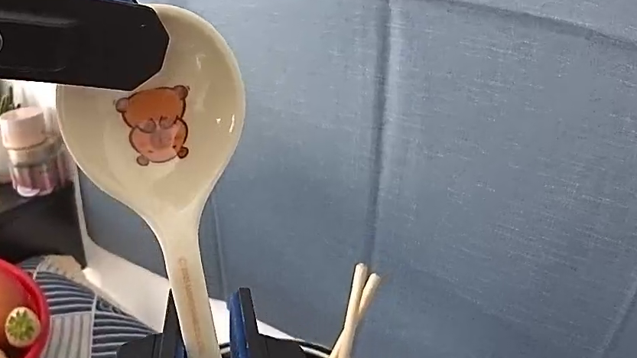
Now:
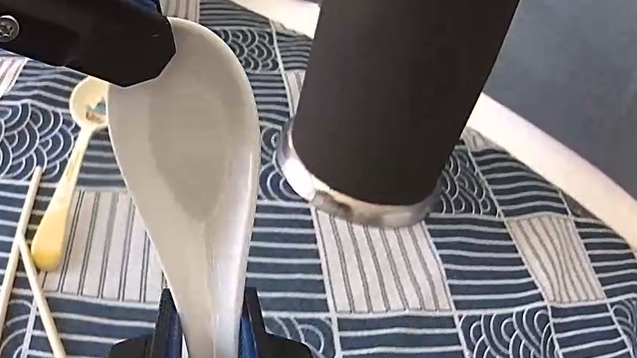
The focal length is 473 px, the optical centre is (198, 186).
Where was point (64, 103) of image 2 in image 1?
out of view
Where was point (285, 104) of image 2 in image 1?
out of view
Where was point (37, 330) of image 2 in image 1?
out of view
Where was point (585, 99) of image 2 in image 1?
out of view
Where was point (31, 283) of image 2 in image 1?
out of view
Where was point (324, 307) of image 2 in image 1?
out of view
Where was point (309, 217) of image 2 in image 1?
out of view
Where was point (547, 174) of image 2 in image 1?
out of view
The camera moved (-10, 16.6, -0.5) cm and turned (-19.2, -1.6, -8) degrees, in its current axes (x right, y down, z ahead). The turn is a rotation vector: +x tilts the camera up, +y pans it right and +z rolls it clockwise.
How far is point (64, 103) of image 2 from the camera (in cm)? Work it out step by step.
Same point in image 1: out of view, so can't triangulate
Depth ≈ 33.4 cm
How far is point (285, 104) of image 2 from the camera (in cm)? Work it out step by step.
Same point in image 1: out of view, so can't triangulate
Depth ≈ 35.2 cm
